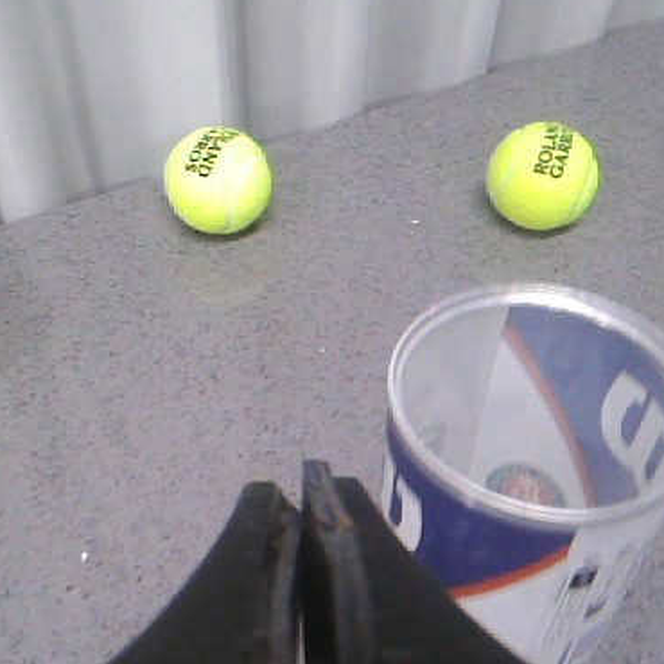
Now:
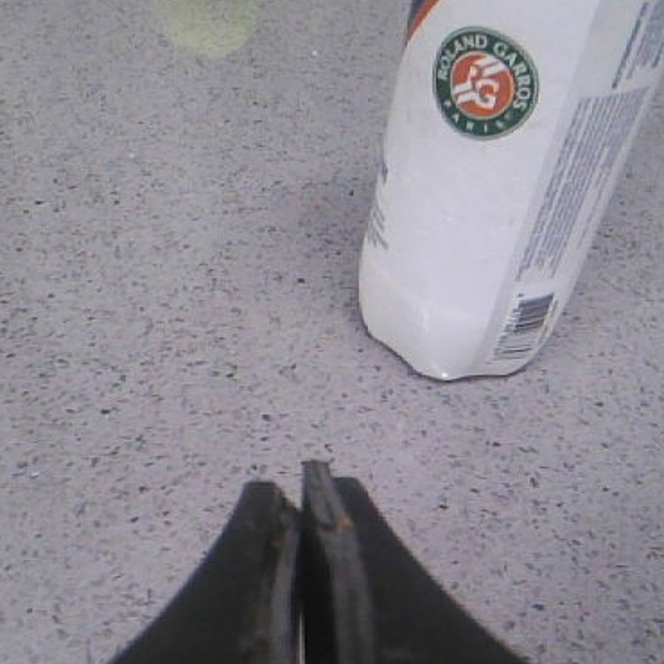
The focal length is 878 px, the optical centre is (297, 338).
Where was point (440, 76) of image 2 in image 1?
hidden
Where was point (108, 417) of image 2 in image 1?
out of view
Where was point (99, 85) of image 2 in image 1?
[122, 420]
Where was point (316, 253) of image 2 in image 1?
hidden
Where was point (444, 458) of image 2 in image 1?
out of view
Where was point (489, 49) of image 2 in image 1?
hidden
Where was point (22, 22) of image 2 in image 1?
[51, 341]
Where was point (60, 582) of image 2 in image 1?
out of view
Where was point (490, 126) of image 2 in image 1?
out of view
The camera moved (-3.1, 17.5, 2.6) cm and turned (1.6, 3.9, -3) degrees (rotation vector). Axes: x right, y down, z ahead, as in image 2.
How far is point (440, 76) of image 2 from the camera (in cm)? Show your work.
In image 1: hidden, so can't triangulate
Depth ≈ 23.7 cm
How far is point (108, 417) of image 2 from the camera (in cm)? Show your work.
In image 1: out of view, so can't triangulate
Depth ≈ 28.8 cm
